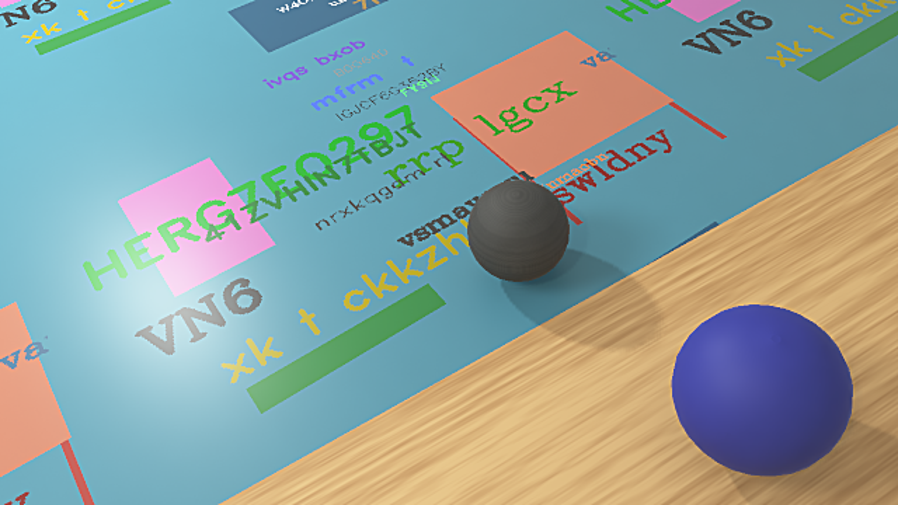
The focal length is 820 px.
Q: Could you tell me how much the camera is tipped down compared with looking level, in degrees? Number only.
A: 48
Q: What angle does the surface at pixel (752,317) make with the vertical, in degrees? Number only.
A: 65
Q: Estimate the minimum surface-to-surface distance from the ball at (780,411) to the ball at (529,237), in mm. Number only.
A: 66
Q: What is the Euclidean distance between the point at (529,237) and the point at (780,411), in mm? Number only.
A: 116
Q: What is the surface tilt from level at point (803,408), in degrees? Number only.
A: 48
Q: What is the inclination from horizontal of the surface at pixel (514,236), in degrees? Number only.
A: 49
